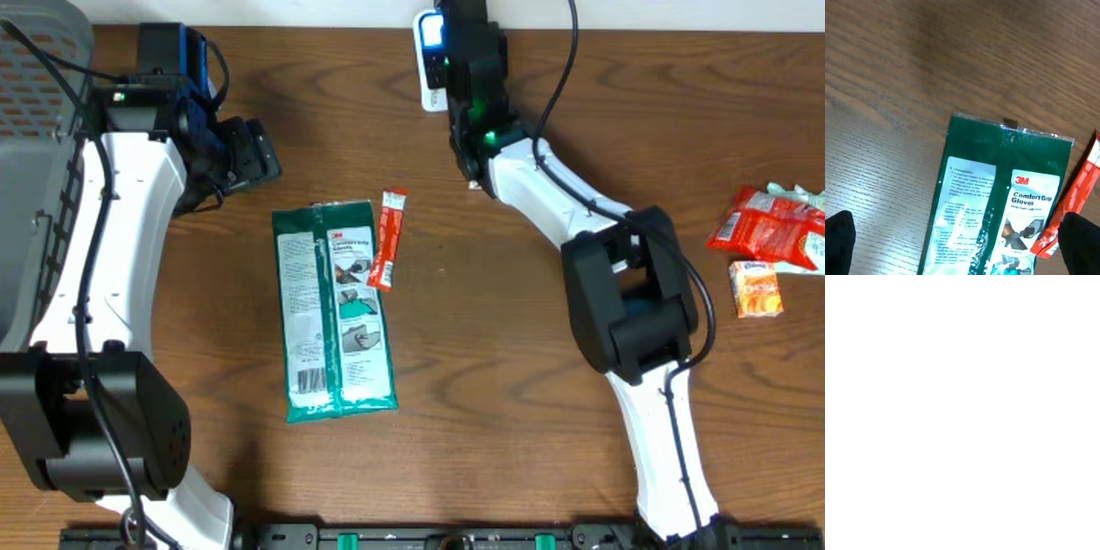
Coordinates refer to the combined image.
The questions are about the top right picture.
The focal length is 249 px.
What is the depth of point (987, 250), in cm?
26.8
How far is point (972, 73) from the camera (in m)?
0.246
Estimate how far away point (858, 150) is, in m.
0.242
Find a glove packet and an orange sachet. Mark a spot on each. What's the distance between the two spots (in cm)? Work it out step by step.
Glove packet: at (1003, 206), depth ≈ 26.0 cm
Orange sachet: at (1075, 194), depth ≈ 27.3 cm
Gap across the image ≈ 8.3 cm
Depth gap = 27.3 − 26.0 = 1.3 cm
Distance = √(gap across the image² + depth gap²) = √(8.3² + 1.3²) = 8.4 cm
